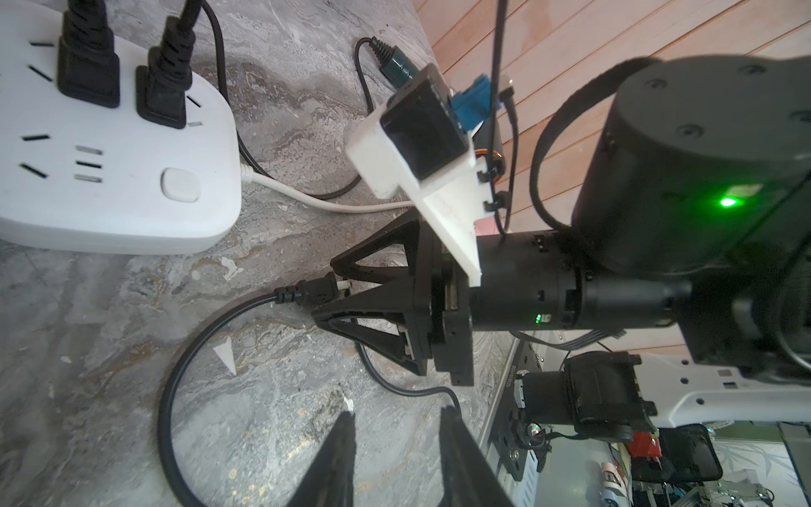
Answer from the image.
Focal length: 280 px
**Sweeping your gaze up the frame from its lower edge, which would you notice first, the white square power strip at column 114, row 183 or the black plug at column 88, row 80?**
the white square power strip

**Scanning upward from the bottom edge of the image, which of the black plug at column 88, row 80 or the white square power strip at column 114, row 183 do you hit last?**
the black plug

